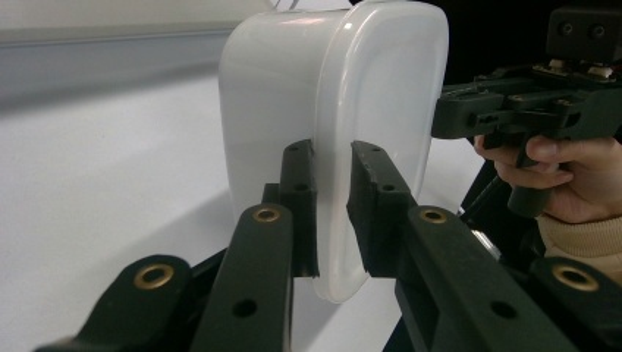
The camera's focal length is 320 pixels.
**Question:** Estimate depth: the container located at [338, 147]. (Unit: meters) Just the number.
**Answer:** 0.123

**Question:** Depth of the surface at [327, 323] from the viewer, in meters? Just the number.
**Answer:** 0.214

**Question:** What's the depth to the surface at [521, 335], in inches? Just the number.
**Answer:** 1.8

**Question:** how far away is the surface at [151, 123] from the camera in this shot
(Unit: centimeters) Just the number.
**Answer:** 21.7

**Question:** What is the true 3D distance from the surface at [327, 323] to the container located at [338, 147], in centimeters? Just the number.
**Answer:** 14.3

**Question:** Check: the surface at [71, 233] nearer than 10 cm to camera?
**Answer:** No.

